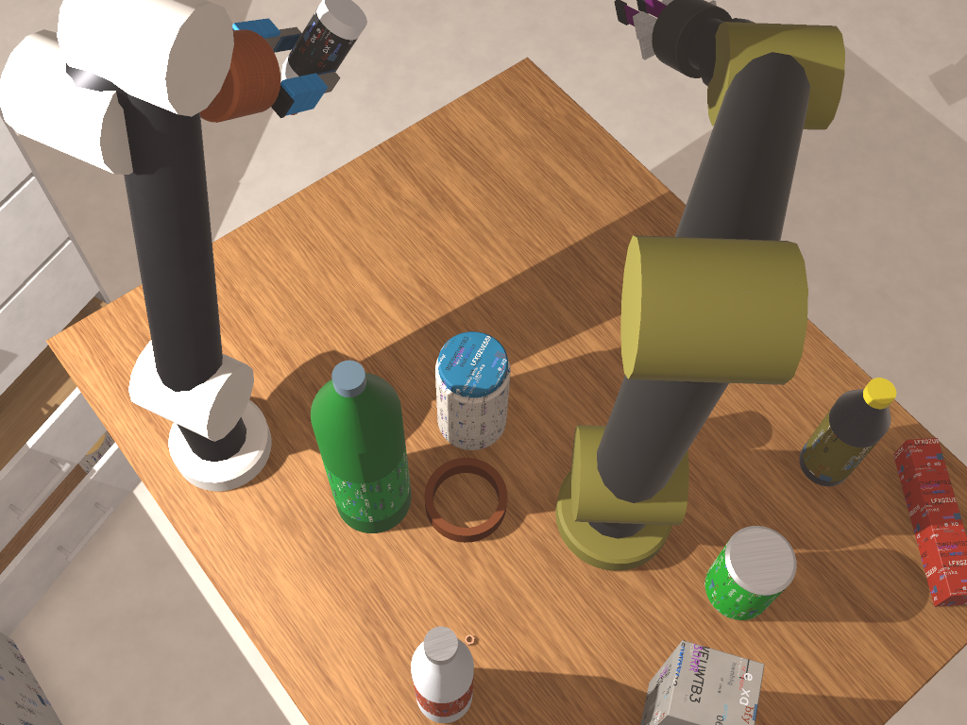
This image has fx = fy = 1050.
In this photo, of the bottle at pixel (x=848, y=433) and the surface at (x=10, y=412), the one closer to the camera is the bottle at pixel (x=848, y=433).
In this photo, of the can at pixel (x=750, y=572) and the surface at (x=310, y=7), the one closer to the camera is the can at pixel (x=750, y=572).
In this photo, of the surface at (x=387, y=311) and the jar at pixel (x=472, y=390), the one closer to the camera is the jar at pixel (x=472, y=390).
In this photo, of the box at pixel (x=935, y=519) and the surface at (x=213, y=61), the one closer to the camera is the surface at (x=213, y=61).
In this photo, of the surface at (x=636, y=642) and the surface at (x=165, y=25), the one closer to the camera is the surface at (x=165, y=25).
